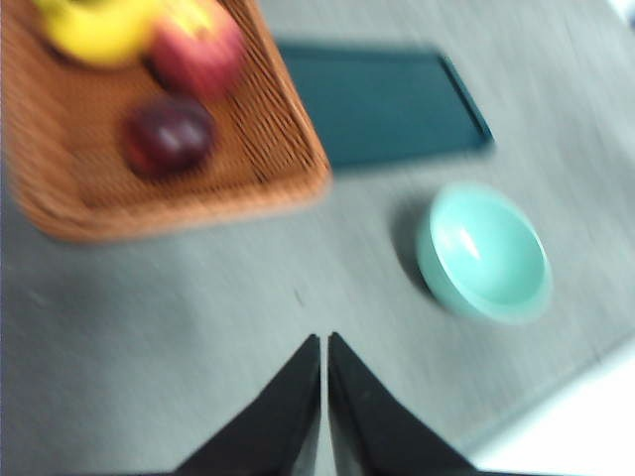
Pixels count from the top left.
**Question:** If you walked around to the far side and faced the camera, would the bananas located at (96,29) be on your right or left relative to the red apple located at (196,53)?
**Answer:** right

**Question:** If the robot visits the red apple located at (196,53) first and then the bananas located at (96,29), which way does it travel between them, left or right?
**Answer:** left

